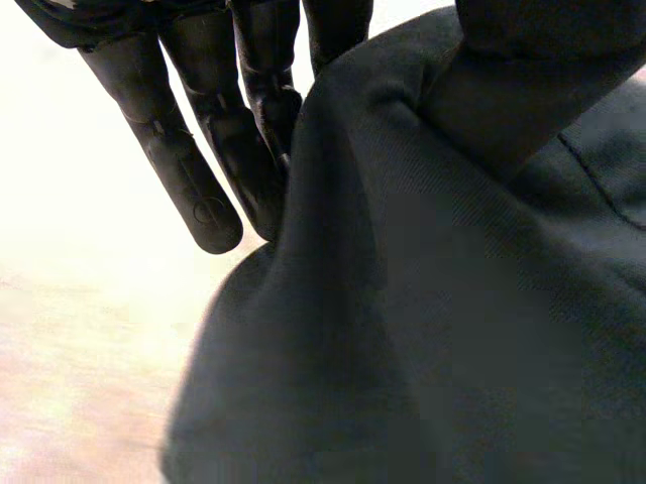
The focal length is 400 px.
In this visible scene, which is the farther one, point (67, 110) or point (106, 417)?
point (67, 110)

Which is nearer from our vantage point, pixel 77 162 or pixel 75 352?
pixel 75 352

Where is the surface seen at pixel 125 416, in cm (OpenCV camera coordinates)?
(-26.2, 22.7, 51.9)

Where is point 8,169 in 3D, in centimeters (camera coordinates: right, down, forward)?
(-49.8, -12.0, 62.0)

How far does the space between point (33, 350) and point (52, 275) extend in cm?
10.6

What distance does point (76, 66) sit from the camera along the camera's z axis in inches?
28.42

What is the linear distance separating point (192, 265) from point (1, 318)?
0.845 feet

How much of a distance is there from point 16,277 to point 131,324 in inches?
6.92

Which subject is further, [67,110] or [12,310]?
[67,110]

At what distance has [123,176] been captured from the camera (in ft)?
2.15

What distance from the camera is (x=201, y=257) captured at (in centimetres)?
62.5

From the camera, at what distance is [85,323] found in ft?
1.82

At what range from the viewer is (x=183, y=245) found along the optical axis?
62.7 centimetres

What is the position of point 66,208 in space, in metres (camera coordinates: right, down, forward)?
(-0.403, -0.058, 0.614)

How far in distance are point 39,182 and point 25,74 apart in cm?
22.8

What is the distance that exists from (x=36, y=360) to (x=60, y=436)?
4.12 inches

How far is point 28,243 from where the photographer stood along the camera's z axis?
58.2 cm

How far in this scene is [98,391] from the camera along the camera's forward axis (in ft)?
1.72

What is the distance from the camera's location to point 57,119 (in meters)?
0.67

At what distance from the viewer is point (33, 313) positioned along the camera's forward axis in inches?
21.51

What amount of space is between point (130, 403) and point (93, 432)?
0.171 ft
